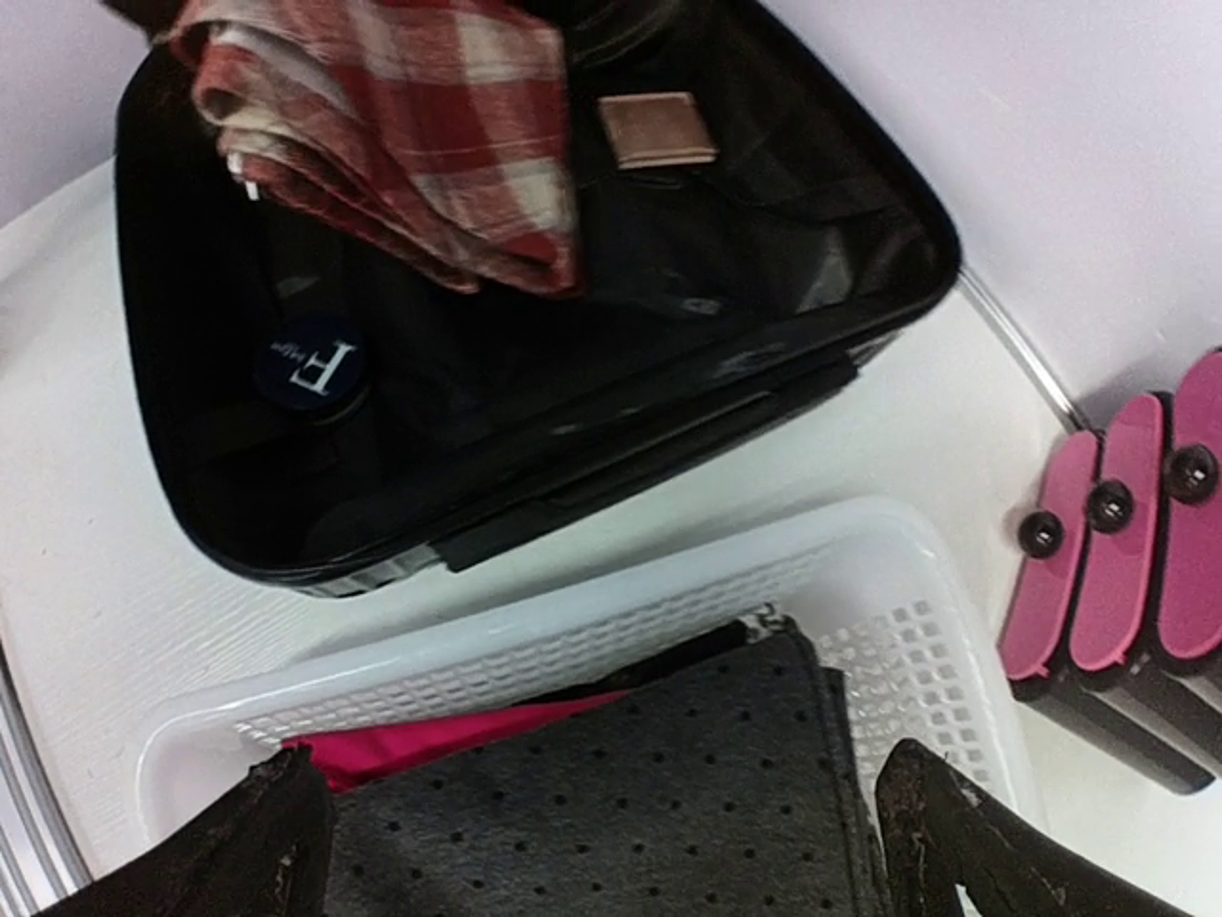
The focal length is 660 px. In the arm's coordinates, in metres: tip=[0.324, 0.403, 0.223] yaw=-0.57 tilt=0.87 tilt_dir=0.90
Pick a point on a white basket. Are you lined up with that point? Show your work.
White basket: pixel (573, 631)
Going straight down, the gripper lands at: (554, 751)
Error right in the picture ≈ 0.006 m
Error up in the picture ≈ 0.044 m
Picture right, in the arm's axes = (cos(yaw), sin(yaw)) = (cos(-0.57), sin(-0.57)) = (0.842, -0.540)
Picture up, in the arm's axes = (-sin(yaw), cos(yaw)) = (0.540, 0.842)
Move = error right × picture right + error up × picture up = 0.006 × (0.842, -0.540) + 0.044 × (0.540, 0.842) = (0.029, 0.034) m
Target = tip + move = (0.324, 0.403) + (0.029, 0.034) = (0.353, 0.437) m
Distance to move = √(0.029² + 0.034²) = 0.045 m
Lined up (within 0.02 m)? 0.045 ≥ 0.02, so no
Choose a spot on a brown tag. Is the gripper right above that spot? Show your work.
Brown tag: pixel (655, 132)
Going straight down, the gripper lands at: (554, 751)
Error right in the picture ≈ 0.066 m
Error up in the picture ≈ 0.387 m
Picture right, in the arm's axes = (cos(yaw), sin(yaw)) = (cos(-0.57), sin(-0.57)) = (0.842, -0.540)
Picture up, in the arm's axes = (-sin(yaw), cos(yaw)) = (0.540, 0.842)
Move = error right × picture right + error up × picture up = 0.066 × (0.842, -0.540) + 0.387 × (0.540, 0.842) = (0.265, 0.290) m
Target = tip + move = (0.324, 0.403) + (0.265, 0.290) = (0.589, 0.693) m
Distance to move = √(0.265² + 0.290²) = 0.393 m
Lined up (within 0.02 m)? 0.393 ≥ 0.02, so no
